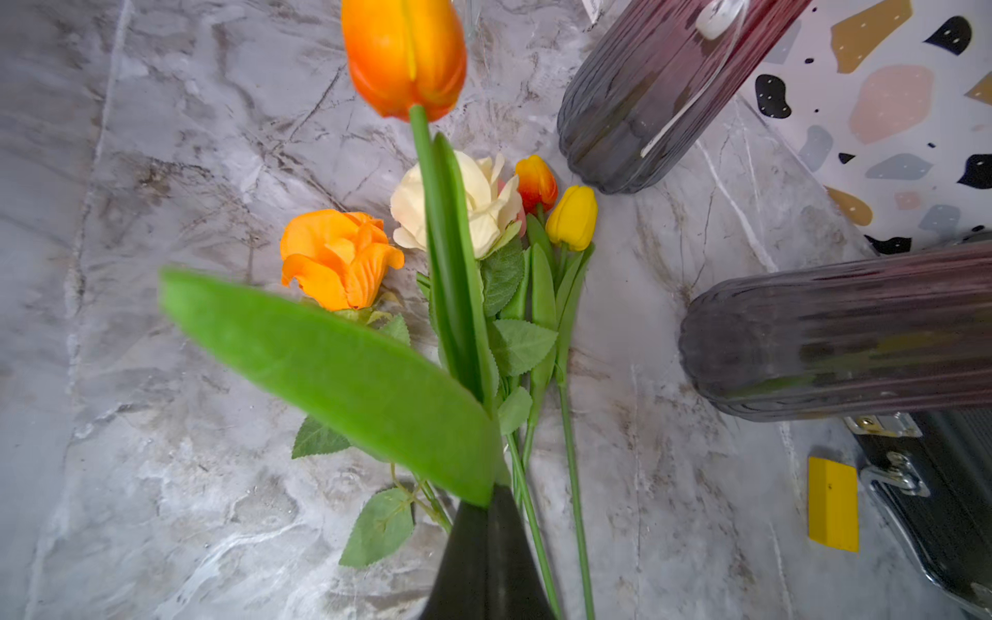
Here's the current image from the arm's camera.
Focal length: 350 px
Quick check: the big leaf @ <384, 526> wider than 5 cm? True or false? False.
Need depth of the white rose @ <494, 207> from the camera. 18.0 cm.
